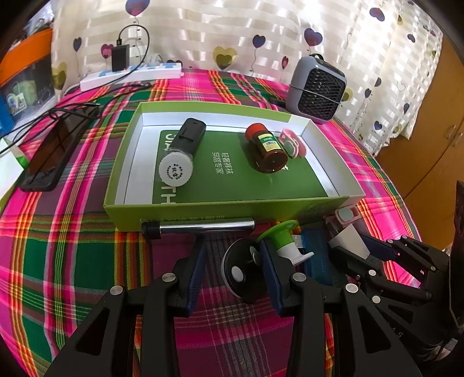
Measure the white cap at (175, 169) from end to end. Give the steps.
Actual size ~ 2.7 cm
Endpoints: (175, 151), (175, 186)
Size in pixels = 186 - 151 = 35 px
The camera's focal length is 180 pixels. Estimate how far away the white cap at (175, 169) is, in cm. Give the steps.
Depth = focal length * actual size / size in pixels = 180 * 2.7 / 35 = 13.9 cm
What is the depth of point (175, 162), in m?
0.131
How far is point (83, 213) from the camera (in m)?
0.114
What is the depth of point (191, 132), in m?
0.168
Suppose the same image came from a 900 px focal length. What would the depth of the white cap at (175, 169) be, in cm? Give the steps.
Depth = focal length * actual size / size in pixels = 900 * 2.7 / 35 = 69.4 cm
